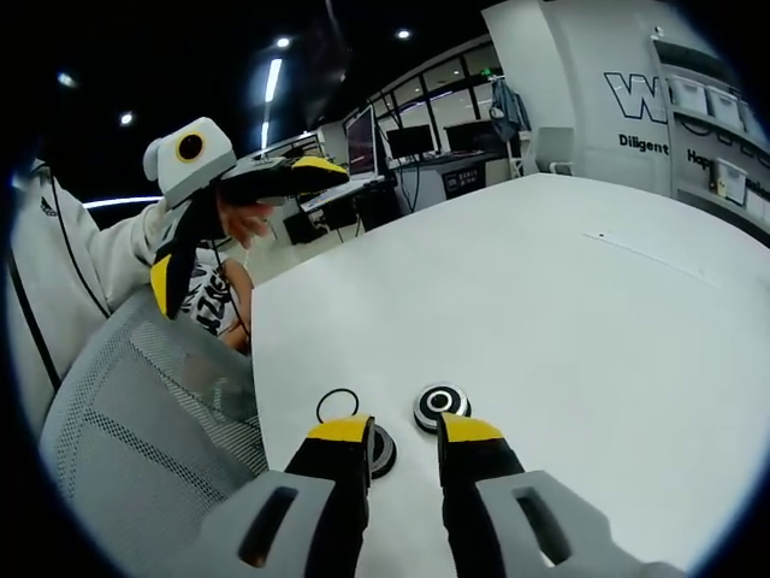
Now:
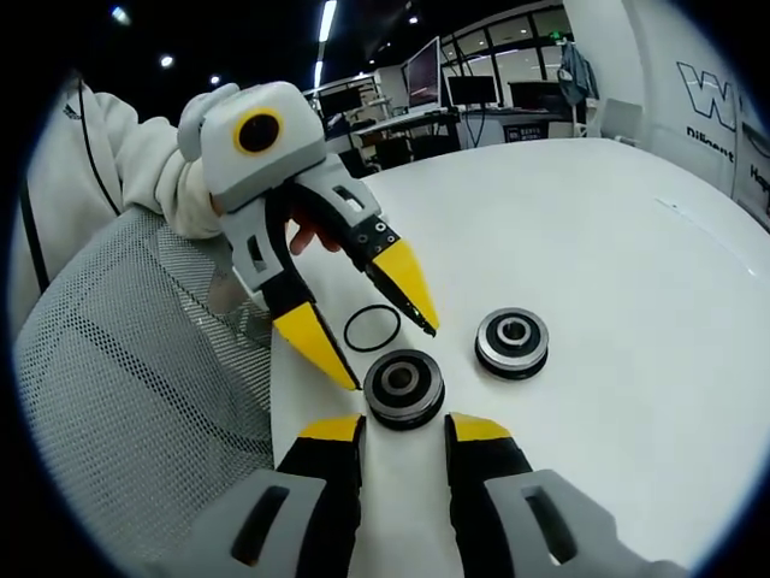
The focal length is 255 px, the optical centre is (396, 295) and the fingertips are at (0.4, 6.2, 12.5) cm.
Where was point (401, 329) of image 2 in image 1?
[359, 406]
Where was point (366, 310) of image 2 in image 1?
[331, 393]
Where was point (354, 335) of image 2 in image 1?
[324, 413]
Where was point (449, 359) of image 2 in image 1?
[396, 426]
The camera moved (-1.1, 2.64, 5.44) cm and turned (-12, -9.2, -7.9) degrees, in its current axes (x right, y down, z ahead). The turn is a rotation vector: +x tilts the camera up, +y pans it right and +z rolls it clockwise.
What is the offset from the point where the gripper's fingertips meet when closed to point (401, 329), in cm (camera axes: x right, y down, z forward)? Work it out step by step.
Match in image 1: (359, 406)
Lens distortion: too large to triangulate
Depth by eye ~ 17.5 cm
Right of the camera = (x - centre x) * depth / focal length = (401 - 396) * 17.5 / 255 = 0.3 cm
Down from the camera = (y - centre y) * depth / focal length = (329 - 295) * 17.5 / 255 = 2.3 cm
Offset = (right, down, depth) - fingertips = (0.3, 2.3, 17.5) - (0.4, 6.2, 12.5) = (-0.1, -3.9, 5.0) cm
Is that point where the fingertips would close? no
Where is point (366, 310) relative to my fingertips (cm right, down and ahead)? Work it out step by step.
Match in image 1: (331, 393)
Lens distortion: too large to triangulate
Depth by eye ~ 19.8 cm
Right of the camera = (x - centre x) * depth / focal length = (366 - 396) * 19.8 / 255 = -2.3 cm
Down from the camera = (y - centre y) * depth / focal length = (310 - 295) * 19.8 / 255 = 1.2 cm
Offset = (right, down, depth) - fingertips = (-2.3, 1.2, 19.8) - (0.4, 6.2, 12.5) = (-2.7, -5.0, 7.3) cm
Is that point where the fingertips would close? no
